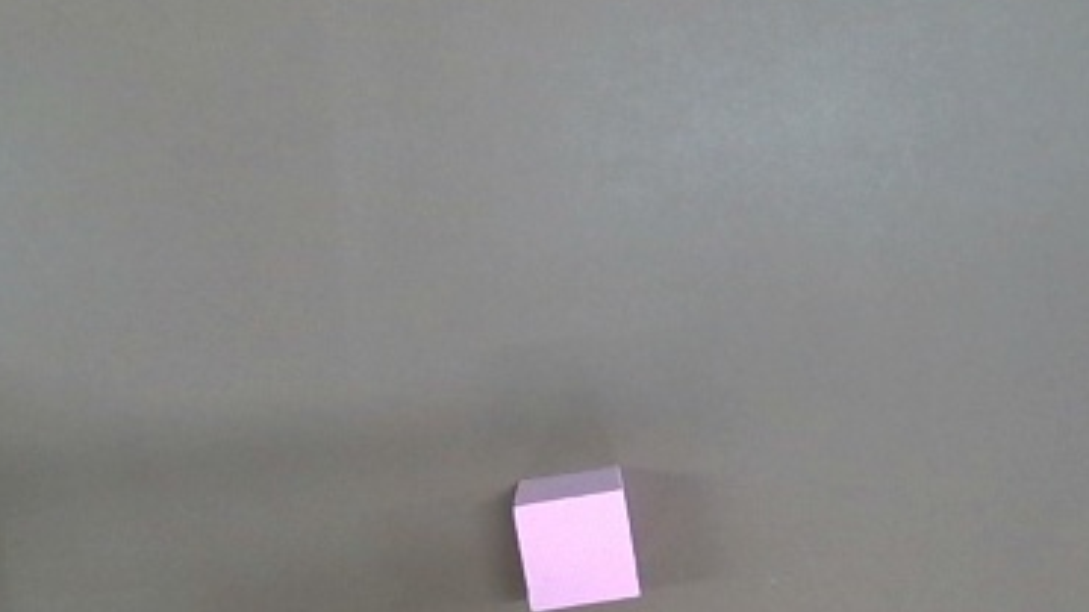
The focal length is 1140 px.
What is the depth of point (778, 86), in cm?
63.5
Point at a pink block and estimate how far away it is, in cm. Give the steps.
Pixel: (572, 513)
Opposite edges: (565, 476), (585, 604)
Apparent size = sqrt((585 - 565)**2 + (604 - 476)**2) = 130 px
Actual size ~ 7.1 cm
Depth = focal length * actual size / apparent size = 1140 * 7.1 / 130 = 62.3 cm
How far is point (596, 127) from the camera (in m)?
0.641
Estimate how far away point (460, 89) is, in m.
0.639
